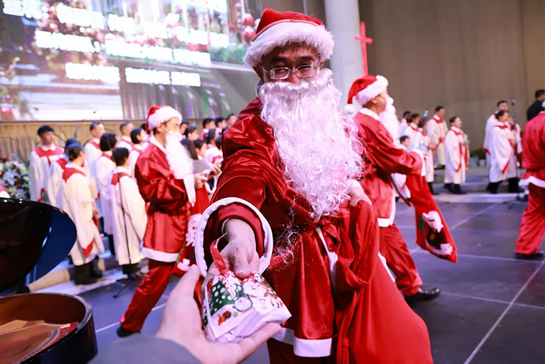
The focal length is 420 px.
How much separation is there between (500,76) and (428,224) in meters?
12.1

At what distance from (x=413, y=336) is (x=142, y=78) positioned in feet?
28.4

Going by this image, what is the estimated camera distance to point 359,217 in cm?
160

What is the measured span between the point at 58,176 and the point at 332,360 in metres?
4.60

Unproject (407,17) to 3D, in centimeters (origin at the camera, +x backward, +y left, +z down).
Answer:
(-1448, -469, -573)

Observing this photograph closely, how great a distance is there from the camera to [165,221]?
350cm

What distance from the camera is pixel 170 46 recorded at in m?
9.26

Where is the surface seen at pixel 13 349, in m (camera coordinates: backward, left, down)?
(-1.38, 0.86, 0.56)

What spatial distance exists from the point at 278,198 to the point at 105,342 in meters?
2.55

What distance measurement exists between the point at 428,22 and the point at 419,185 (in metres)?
12.8

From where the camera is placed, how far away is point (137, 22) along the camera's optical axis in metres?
8.67

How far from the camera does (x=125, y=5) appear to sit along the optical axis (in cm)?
848

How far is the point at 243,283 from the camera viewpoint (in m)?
0.89

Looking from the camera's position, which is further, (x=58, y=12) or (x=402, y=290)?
(x=58, y=12)

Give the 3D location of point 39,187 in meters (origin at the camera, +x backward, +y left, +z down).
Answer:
(-5.85, 3.27, 0.08)

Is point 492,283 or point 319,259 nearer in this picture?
point 319,259

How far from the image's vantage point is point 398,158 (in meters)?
3.06

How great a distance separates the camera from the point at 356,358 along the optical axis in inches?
57.3

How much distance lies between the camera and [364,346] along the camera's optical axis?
1.45 m

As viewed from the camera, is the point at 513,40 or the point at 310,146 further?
the point at 513,40

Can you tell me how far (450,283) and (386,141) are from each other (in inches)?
70.0

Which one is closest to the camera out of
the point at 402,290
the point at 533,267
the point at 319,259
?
the point at 319,259

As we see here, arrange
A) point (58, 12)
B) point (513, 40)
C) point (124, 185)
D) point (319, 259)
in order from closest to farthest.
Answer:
point (319, 259) < point (124, 185) < point (58, 12) < point (513, 40)
